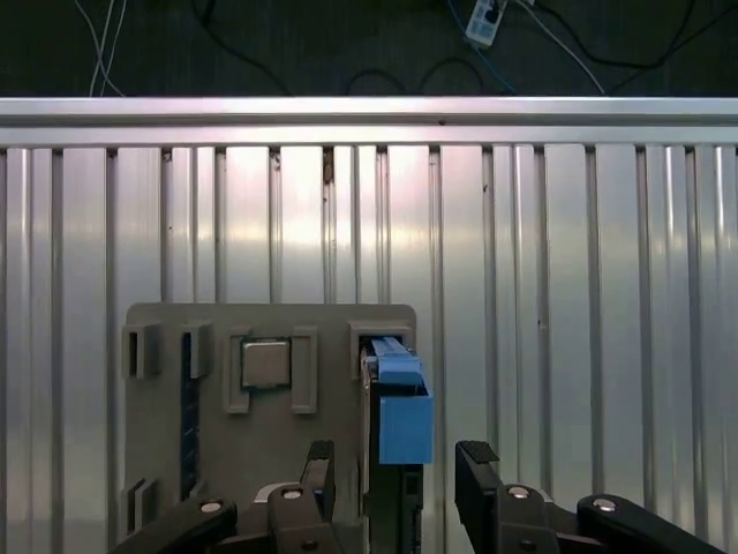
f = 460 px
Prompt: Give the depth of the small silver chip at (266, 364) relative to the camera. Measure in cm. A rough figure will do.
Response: That's 32 centimetres.

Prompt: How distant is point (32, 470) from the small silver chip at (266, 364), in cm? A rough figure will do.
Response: Straight line: 19 centimetres.

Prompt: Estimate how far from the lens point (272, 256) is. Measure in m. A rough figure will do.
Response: It's about 0.34 metres away.

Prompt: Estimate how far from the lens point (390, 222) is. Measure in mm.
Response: Estimated at 341 millimetres.

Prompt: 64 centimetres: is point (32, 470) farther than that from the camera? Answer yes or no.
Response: no

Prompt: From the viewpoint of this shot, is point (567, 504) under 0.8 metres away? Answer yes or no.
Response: yes

